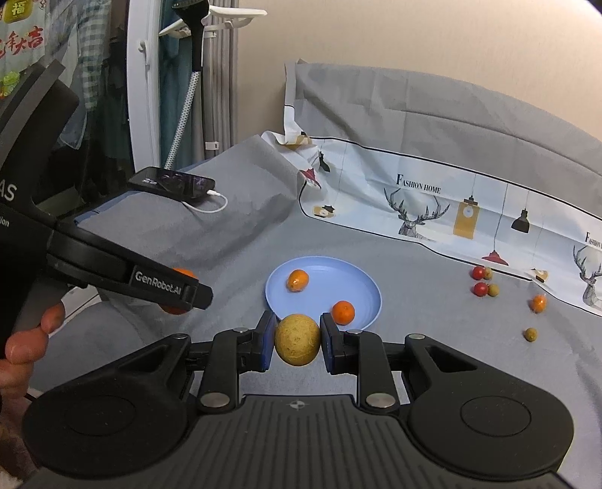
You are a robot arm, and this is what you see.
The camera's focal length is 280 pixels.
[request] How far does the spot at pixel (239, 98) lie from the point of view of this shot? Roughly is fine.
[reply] 1031 mm
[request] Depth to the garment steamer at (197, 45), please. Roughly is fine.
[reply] 633 mm
